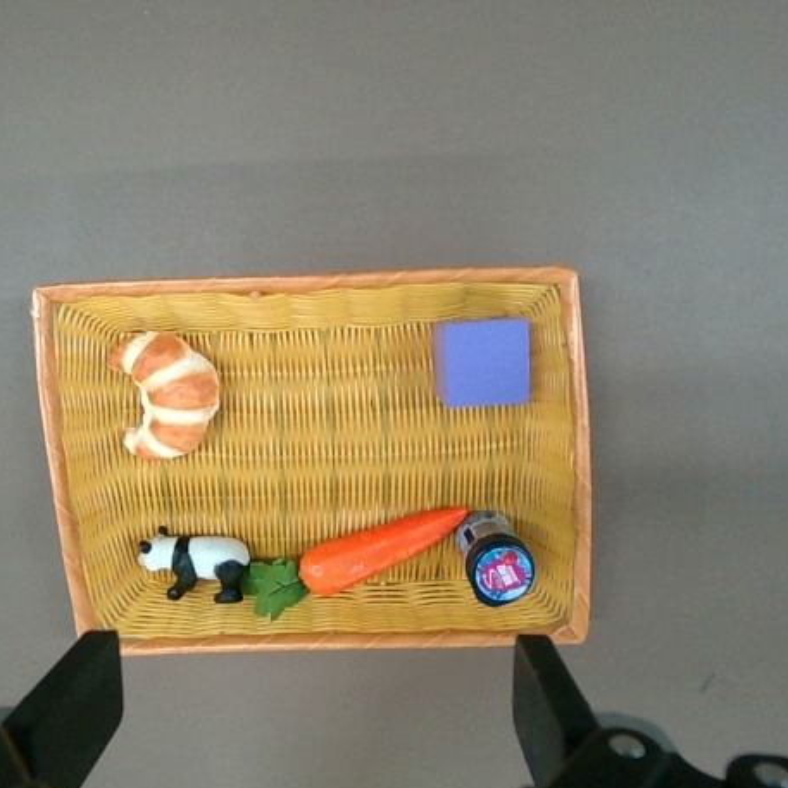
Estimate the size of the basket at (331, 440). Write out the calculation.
True size ≈ 39.6 cm
Opposite edges: (50, 473), (589, 453)
Size in the image = √((589 - 50)² + (473 - 453)²) = 539 px
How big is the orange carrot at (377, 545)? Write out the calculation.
True size ≈ 14.0 cm
Opposite edges: (302, 580), (462, 507)
Size in the image = √((462 - 302)² + (580 - 507)²) = 176 px
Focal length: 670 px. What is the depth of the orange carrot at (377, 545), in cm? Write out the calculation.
Depth = focal length · true size / size in the image = 670 · 14.0 / 176 = 53.3 cm
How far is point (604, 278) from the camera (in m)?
0.536
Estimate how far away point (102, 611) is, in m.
0.524
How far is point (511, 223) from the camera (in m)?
0.531
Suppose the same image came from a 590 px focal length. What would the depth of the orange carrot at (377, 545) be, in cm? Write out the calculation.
Depth = focal length · true size / size in the image = 590 · 14.0 / 176 = 46.9 cm
